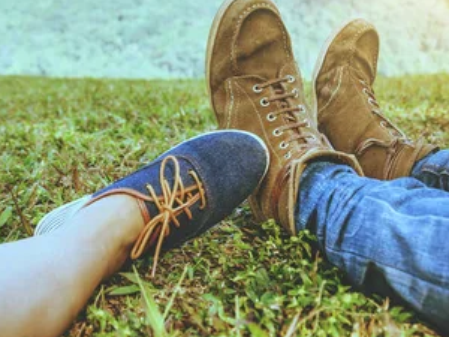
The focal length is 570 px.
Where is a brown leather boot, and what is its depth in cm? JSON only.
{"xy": [265, 99], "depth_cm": 67.7}
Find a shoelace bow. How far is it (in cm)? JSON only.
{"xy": [168, 207], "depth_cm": 49.3}
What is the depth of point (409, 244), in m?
0.40
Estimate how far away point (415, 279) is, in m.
0.39
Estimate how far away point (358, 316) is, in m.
0.41
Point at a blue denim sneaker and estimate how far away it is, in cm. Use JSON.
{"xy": [183, 190], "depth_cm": 51.6}
